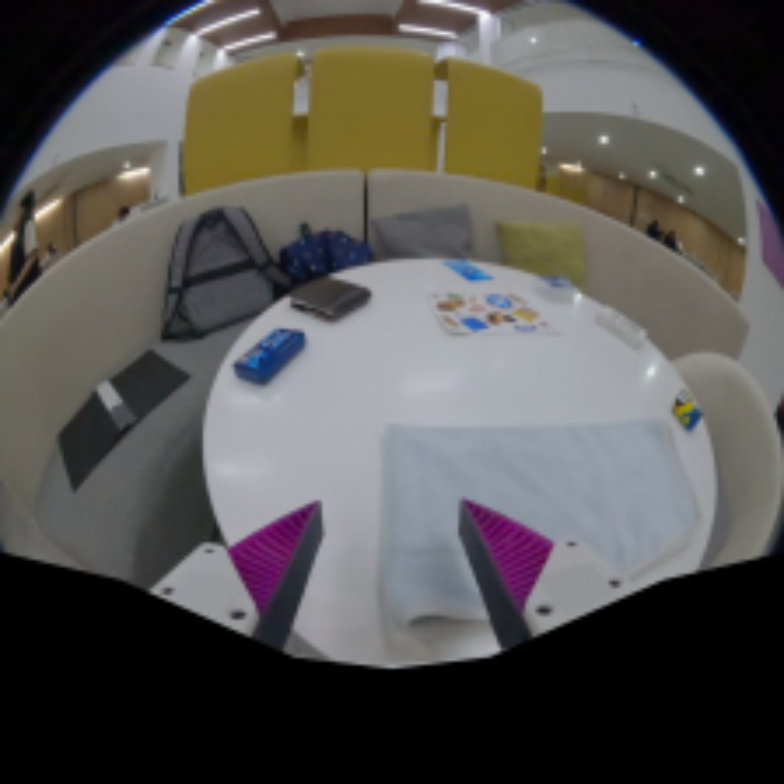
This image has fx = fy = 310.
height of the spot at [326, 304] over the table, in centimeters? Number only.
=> 2.2
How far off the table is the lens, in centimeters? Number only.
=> 23.3
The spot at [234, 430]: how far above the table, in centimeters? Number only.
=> 0.0
